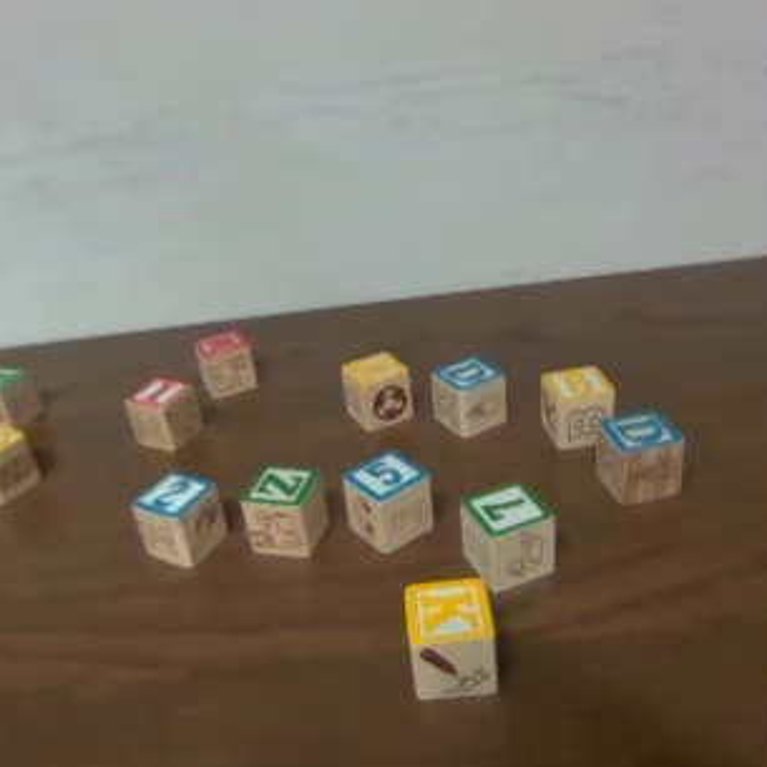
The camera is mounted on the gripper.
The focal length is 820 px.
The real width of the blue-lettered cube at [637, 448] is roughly 3.8cm.
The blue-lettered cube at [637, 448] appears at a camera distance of 36.7cm.
